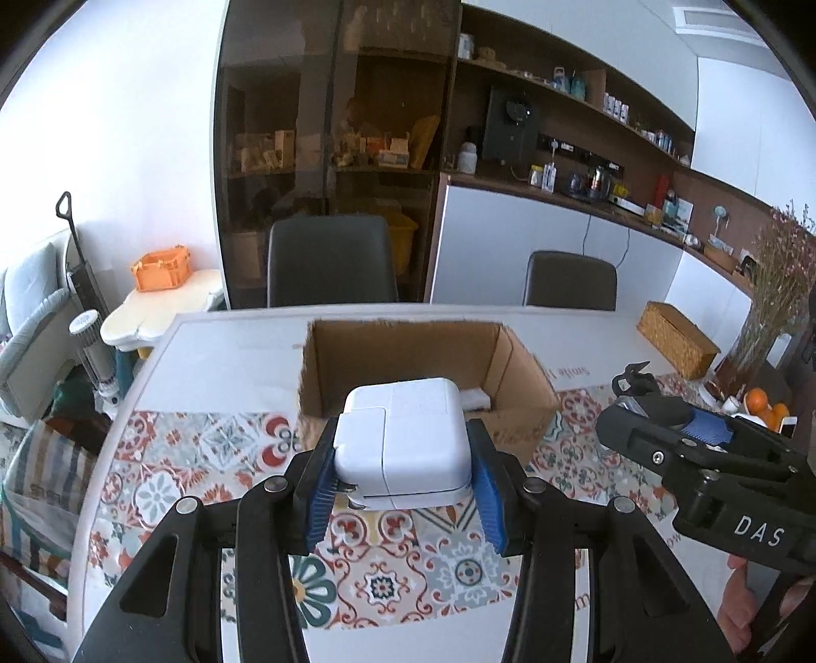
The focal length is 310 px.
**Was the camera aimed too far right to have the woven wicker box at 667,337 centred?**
No

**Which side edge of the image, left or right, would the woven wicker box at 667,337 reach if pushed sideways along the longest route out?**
Left

